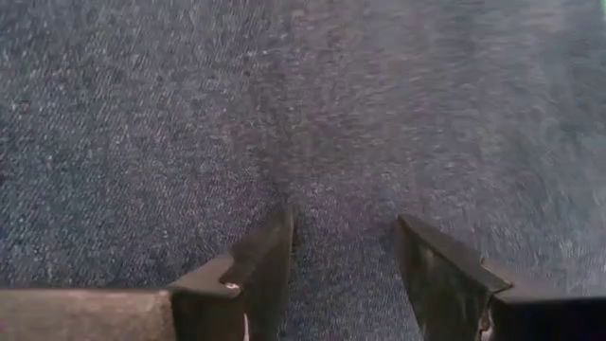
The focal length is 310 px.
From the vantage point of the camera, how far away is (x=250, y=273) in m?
0.064

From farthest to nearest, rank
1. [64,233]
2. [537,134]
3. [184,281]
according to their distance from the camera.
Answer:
1. [537,134]
2. [64,233]
3. [184,281]

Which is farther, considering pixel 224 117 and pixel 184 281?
pixel 224 117

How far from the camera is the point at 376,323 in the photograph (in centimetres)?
10.5

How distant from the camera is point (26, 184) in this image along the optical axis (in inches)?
3.45

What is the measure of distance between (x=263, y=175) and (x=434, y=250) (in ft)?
0.181

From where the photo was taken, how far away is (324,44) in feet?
0.352

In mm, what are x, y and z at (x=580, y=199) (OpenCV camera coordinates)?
(114, 11, 125)

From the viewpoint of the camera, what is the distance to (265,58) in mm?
103

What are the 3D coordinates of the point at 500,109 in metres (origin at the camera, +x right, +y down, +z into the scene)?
(0.077, -0.025, 0.120)

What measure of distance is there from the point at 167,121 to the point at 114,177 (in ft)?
0.076

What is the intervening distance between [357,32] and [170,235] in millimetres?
94

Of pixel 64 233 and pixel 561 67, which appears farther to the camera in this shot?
pixel 561 67

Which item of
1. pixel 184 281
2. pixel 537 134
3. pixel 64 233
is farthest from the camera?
pixel 537 134

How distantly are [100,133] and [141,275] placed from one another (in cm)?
4.5

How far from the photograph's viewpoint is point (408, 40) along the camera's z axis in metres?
0.114

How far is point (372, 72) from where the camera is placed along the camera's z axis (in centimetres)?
11.0

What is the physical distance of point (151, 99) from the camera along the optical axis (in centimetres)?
9.5

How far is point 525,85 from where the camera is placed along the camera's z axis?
0.403ft

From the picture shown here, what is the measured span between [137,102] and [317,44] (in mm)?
62

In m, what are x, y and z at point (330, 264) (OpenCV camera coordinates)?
(0.009, 0.031, 0.104)

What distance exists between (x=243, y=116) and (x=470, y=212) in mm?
90

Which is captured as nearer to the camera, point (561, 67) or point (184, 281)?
point (184, 281)
